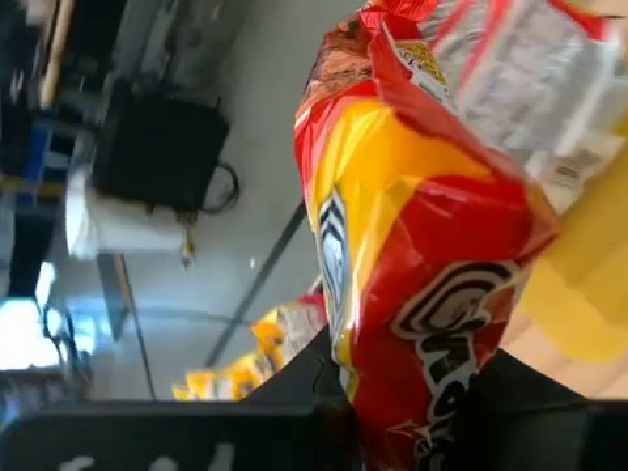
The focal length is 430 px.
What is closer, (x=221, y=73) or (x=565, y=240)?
(x=565, y=240)

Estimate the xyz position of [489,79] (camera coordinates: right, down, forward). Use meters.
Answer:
(0.083, -0.074, 0.194)

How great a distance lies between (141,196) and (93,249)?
38.4 centimetres

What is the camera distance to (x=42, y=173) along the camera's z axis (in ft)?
8.479

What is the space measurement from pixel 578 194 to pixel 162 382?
2974mm

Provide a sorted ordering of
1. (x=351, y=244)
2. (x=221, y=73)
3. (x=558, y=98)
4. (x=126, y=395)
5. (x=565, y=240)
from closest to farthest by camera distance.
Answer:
(x=351, y=244) < (x=558, y=98) < (x=565, y=240) < (x=221, y=73) < (x=126, y=395)

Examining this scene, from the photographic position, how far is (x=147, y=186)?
2.282 m

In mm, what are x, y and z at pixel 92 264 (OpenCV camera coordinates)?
(-2033, 273, 4095)

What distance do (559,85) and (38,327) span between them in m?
4.574

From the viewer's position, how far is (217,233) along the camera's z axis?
2.424 metres

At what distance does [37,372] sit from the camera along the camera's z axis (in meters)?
3.801

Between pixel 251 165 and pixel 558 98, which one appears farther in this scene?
pixel 251 165

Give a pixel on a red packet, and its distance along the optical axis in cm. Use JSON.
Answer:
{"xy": [427, 249], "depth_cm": 5.2}

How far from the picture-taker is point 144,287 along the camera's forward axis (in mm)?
3231

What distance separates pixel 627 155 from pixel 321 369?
25.7cm

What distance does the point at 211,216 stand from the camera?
2.515 meters

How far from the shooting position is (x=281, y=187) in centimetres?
198.5

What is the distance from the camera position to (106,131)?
2148 mm
